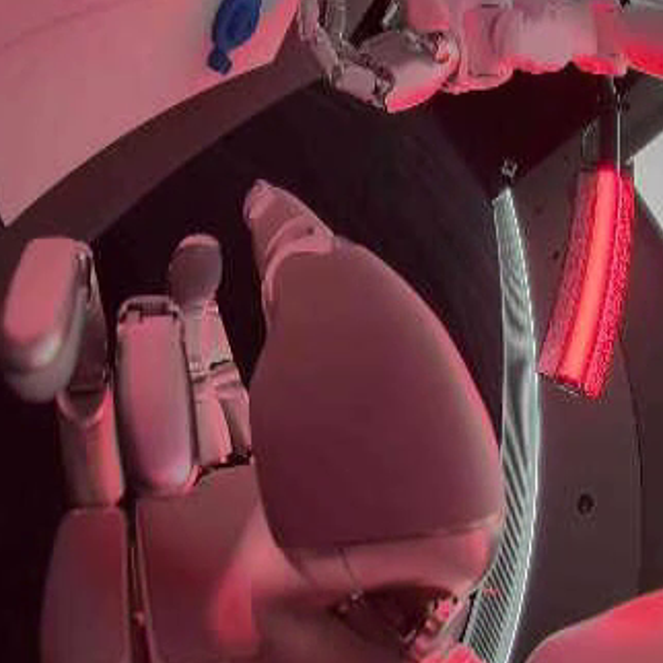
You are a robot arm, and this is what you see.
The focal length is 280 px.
[INFO] estimated depth of the surface at (167, 128): 238mm
[INFO] farther target (the surface at (130, 54), the surface at (268, 58)): the surface at (268, 58)
[INFO] range offset the surface at (145, 124) behind the surface at (36, 217): 69mm
